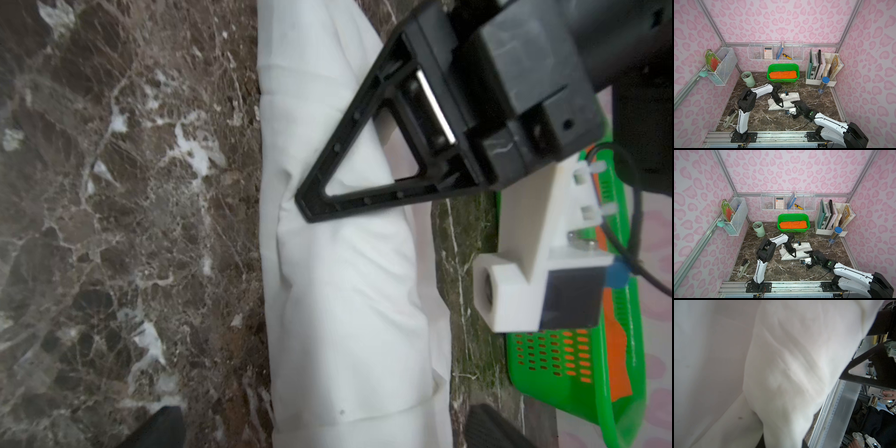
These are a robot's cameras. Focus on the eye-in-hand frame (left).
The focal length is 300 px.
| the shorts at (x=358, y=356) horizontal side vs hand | right |
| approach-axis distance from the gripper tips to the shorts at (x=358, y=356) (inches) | 1.7 |
